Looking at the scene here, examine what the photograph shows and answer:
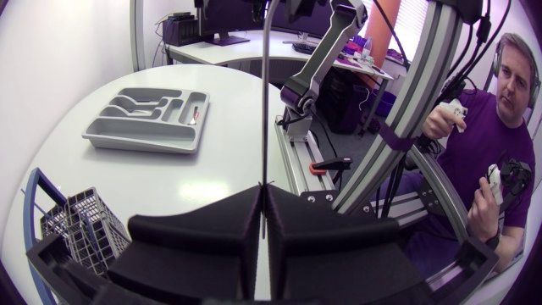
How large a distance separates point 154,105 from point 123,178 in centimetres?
28.6

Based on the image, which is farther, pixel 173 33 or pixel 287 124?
pixel 173 33

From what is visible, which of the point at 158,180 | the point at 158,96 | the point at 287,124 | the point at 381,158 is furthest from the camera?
the point at 158,96

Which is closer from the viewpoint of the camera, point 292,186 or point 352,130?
point 292,186

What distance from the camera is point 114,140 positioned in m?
0.376

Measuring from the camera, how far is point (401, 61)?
233.5cm

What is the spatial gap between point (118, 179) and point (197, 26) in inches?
51.32

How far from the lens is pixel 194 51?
113.4 cm

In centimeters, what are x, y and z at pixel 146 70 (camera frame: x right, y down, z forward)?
(-60.6, -35.1, 82.6)

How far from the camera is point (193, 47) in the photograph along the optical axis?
121.8 cm

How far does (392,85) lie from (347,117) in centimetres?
172.2

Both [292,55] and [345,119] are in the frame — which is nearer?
[292,55]

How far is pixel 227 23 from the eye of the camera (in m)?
1.210

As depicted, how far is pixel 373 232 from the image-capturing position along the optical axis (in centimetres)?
3.8

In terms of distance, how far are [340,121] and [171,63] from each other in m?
1.649

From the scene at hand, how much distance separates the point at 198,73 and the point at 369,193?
86.0cm

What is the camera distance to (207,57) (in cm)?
104.6

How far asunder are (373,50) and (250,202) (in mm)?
2384

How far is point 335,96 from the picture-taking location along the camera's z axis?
186.6cm

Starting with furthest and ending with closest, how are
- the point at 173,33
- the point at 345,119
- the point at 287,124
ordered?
1. the point at 345,119
2. the point at 173,33
3. the point at 287,124

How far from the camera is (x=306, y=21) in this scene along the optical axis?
5.016ft

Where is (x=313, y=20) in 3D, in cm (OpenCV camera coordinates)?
(47.9, -110.9, 152.8)

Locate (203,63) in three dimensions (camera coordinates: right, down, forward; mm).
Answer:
(-344, -434, 1015)
